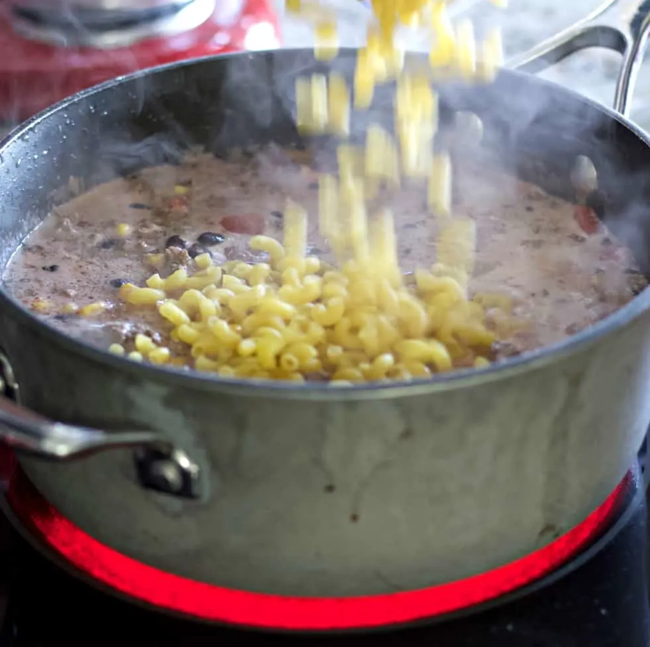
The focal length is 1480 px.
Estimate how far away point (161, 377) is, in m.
0.465
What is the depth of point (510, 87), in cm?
63.8
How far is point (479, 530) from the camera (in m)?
0.498
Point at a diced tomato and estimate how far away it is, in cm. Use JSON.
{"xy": [244, 224], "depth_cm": 66.3}
